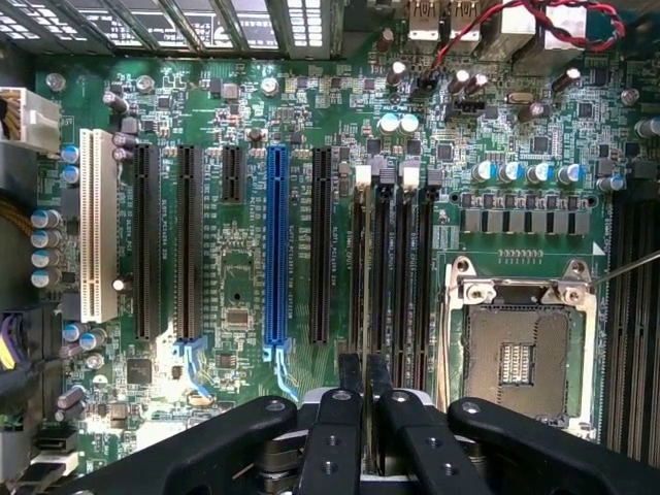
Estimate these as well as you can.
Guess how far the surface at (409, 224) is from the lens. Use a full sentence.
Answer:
By my estimate, the surface at (409, 224) is 18.6 centimetres from the camera.
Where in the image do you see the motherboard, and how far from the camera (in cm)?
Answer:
(237, 134), 18.9 centimetres
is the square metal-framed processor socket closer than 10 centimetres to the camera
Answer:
No.
